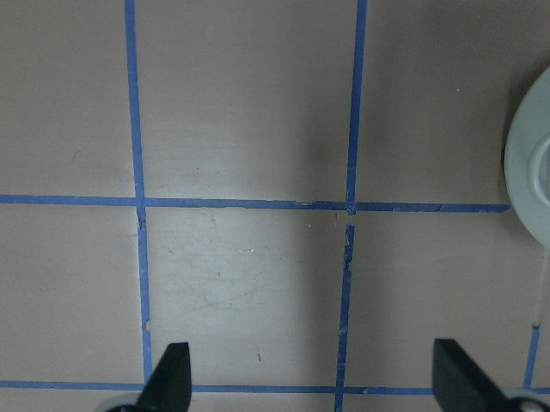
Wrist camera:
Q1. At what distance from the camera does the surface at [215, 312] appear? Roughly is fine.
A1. It's 48 centimeters away.

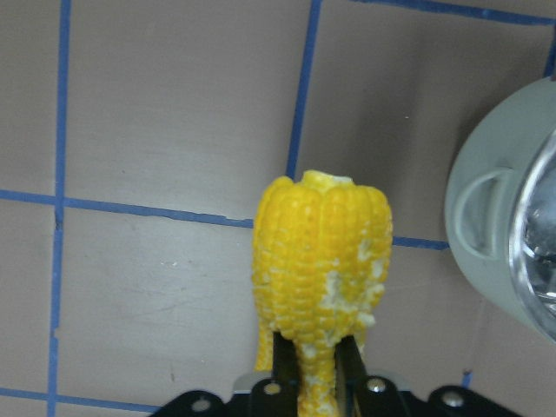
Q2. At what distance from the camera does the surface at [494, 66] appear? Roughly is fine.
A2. It's 40 centimeters away.

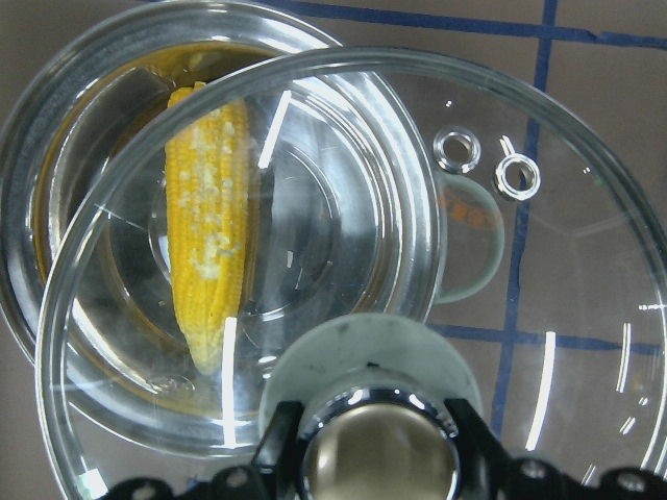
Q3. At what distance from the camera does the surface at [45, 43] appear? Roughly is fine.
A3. It's 37 centimeters away.

